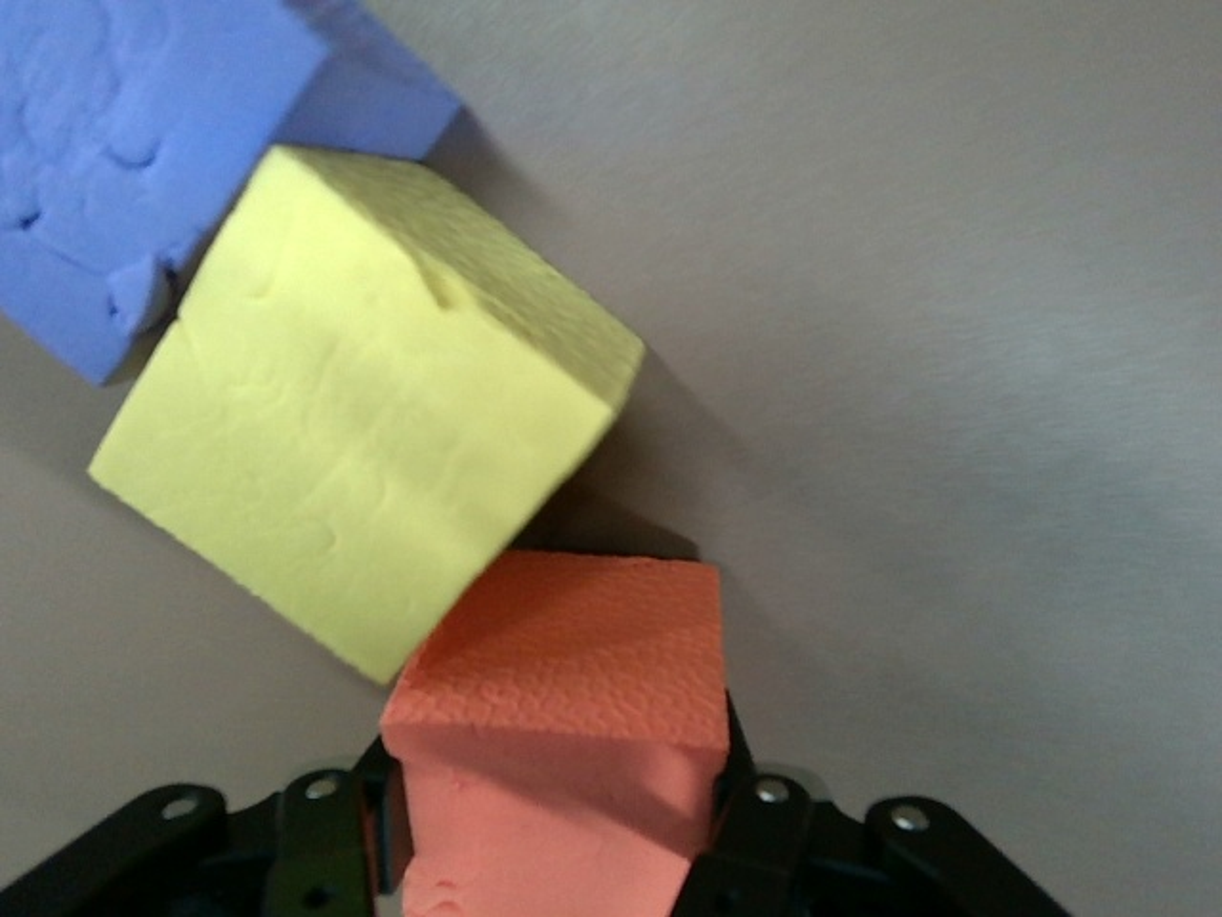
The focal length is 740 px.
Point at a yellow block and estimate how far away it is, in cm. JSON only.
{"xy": [365, 394], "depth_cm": 10.7}
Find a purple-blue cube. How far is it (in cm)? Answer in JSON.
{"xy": [144, 165], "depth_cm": 10.0}
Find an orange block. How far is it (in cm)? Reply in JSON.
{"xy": [566, 738], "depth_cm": 12.2}
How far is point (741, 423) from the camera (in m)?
0.164
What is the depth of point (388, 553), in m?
0.115
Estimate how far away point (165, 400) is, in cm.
10.9
